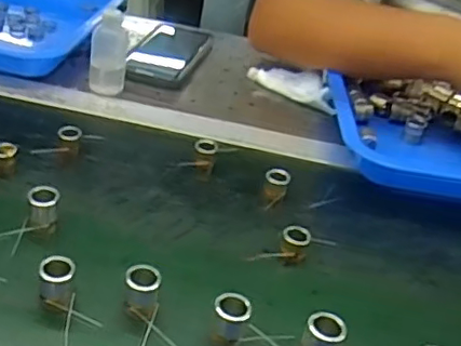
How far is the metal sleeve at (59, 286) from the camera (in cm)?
41.1
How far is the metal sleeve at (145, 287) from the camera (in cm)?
41.5
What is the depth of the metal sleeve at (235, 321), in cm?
40.1
